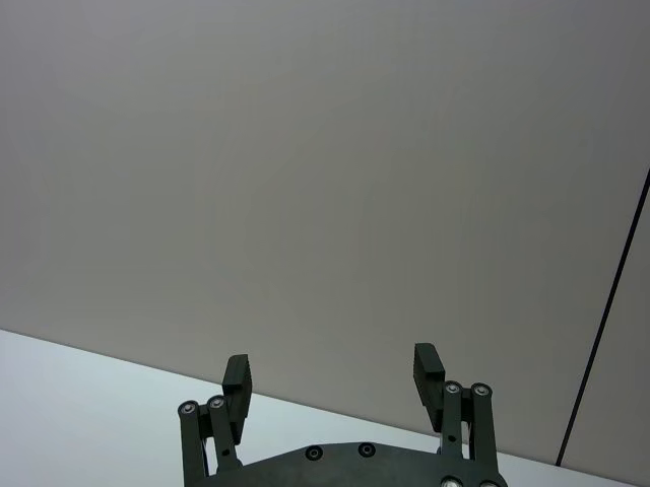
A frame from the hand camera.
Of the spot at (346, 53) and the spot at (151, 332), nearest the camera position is the spot at (346, 53).
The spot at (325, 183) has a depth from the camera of 402 mm.
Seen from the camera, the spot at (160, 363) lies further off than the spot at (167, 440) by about 127 mm.
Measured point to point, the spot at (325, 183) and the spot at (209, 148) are 131 mm apart.
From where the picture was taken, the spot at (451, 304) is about 409 mm away.
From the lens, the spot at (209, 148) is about 423 mm away.
